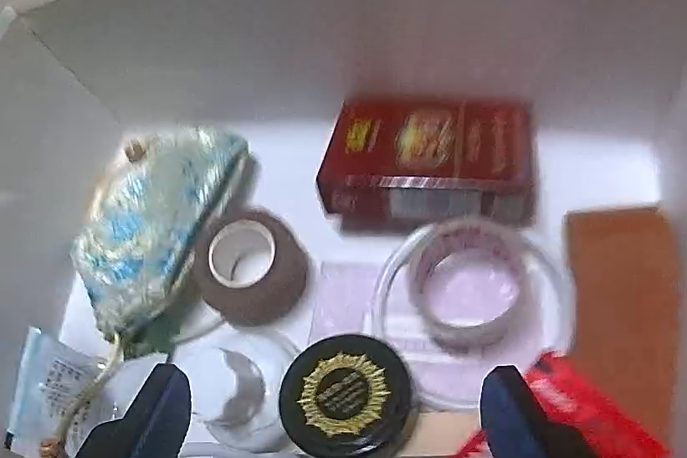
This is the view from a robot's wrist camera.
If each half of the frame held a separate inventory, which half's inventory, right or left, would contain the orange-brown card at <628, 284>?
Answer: Right.
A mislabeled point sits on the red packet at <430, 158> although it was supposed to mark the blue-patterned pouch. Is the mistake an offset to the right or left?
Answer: Right.
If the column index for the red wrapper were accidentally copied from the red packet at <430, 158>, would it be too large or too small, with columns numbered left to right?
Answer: Too small.
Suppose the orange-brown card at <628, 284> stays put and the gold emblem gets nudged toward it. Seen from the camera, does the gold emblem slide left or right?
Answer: Right.
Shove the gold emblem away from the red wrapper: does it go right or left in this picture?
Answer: Left.
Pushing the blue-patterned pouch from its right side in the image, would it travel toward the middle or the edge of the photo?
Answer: The edge.
